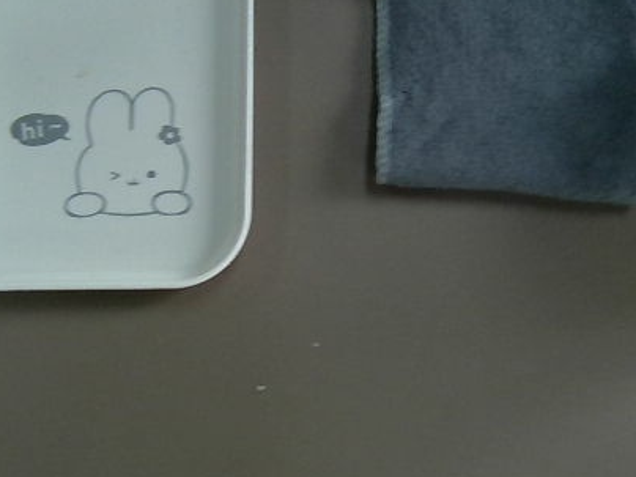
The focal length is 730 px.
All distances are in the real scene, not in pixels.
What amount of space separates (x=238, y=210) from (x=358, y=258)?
6.0 cm

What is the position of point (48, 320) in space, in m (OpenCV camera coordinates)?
(-0.126, 0.038, 0.334)

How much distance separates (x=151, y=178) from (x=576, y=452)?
0.758ft

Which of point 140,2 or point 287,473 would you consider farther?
point 140,2

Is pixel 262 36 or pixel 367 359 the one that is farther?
pixel 262 36

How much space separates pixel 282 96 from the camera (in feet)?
1.158

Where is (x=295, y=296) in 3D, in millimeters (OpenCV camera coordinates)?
(-11, 27, 337)

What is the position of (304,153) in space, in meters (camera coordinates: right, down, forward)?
(-0.006, -0.040, 0.348)

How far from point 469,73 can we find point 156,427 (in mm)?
218

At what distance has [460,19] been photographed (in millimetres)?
351

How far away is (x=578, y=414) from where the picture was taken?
0.328 meters

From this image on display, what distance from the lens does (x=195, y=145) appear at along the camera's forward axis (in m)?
0.347

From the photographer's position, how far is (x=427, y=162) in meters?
0.332

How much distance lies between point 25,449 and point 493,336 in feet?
0.721

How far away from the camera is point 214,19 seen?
1.174ft

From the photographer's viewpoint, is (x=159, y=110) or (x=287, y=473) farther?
(x=159, y=110)

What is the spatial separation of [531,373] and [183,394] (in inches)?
6.23

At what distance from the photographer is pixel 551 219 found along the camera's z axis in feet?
1.127

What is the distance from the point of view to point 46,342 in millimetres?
332

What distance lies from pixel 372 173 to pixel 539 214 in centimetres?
8.0

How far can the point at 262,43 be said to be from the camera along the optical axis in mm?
358
